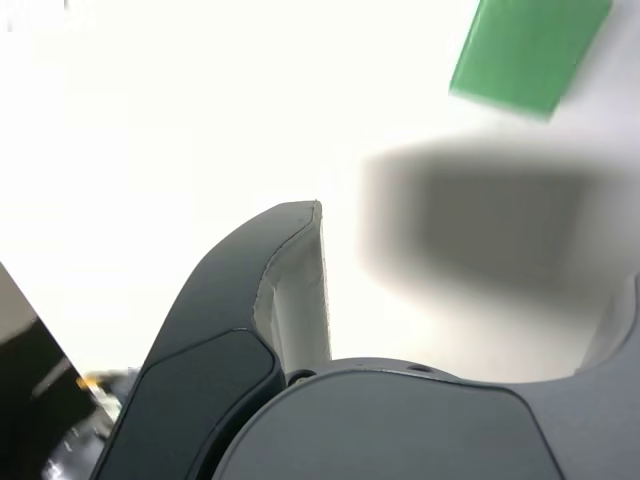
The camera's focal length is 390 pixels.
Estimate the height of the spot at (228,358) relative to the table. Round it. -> roughly 17 centimeters
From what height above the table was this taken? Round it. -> roughly 21 centimeters
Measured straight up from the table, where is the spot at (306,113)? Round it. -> roughly 0 centimeters
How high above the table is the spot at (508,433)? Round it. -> roughly 17 centimeters
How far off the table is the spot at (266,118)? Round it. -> roughly 0 centimeters
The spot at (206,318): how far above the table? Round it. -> roughly 16 centimeters
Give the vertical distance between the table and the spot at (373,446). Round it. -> roughly 18 centimeters
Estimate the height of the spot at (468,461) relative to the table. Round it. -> roughly 18 centimeters
